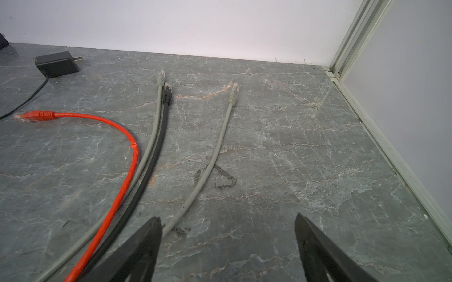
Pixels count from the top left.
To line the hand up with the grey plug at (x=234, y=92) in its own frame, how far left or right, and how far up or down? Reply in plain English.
Go 0.015 m to the right and 0.023 m up.
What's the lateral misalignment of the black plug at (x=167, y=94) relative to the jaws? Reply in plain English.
Probably 0.100 m to the left.
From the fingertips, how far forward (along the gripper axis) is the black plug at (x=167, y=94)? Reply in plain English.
0.210 m or so.
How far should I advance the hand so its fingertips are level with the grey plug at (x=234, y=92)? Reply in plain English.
Close to 0.231 m.
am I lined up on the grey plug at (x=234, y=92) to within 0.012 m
nope
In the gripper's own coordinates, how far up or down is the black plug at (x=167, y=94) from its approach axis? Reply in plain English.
The gripper should go 0.025 m up.
